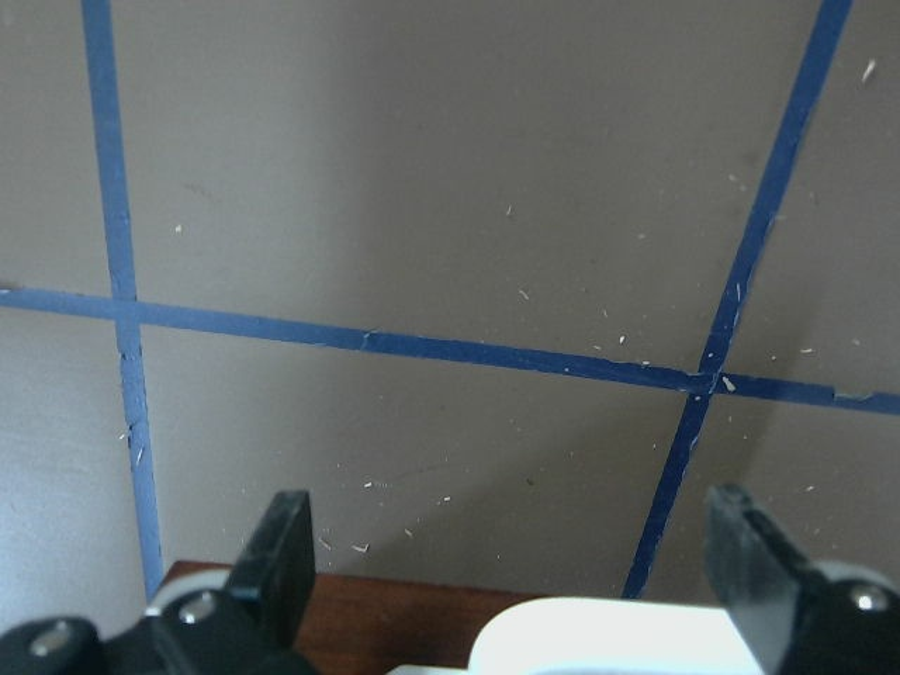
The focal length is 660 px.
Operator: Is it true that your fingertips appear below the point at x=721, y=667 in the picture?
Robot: no
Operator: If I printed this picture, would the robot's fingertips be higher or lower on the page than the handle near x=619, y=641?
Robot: higher
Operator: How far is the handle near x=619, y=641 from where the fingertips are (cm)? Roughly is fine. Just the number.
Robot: 7
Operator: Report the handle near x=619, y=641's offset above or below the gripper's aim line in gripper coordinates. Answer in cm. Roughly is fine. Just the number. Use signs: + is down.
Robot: 5
